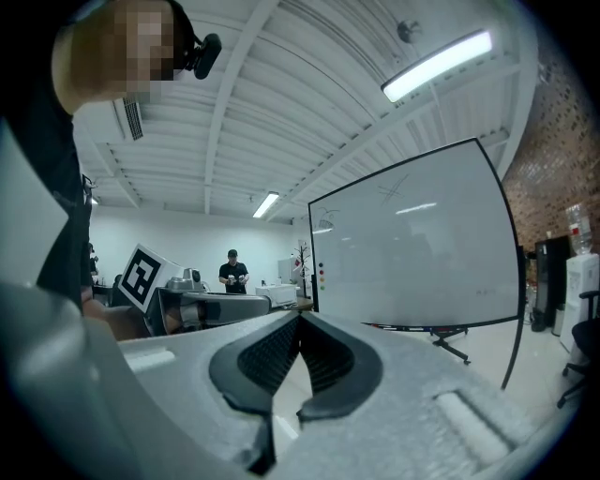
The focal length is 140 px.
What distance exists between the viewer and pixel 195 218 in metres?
3.112

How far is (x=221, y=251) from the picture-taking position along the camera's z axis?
333.2cm

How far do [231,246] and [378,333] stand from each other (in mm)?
3899

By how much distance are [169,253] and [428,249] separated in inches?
167.30

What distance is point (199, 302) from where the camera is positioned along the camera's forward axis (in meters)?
0.137

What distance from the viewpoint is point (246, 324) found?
7.8 cm

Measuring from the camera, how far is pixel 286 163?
2217mm

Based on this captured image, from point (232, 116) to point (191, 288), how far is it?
1978 millimetres

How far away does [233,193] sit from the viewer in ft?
9.507

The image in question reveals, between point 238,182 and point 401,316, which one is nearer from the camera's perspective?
point 401,316

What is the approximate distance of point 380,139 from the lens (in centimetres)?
169.1

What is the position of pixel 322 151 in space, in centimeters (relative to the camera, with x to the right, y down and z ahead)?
(35.0, -140.1, 198.9)

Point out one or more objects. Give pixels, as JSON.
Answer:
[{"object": "person", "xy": [232, 273]}]

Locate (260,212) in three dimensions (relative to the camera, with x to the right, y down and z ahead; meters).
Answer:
(-0.906, -0.638, 3.074)

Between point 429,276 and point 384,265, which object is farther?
point 384,265

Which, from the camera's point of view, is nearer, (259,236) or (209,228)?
(209,228)

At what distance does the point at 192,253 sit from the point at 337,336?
389.6 cm

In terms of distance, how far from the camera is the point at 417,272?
0.564 meters
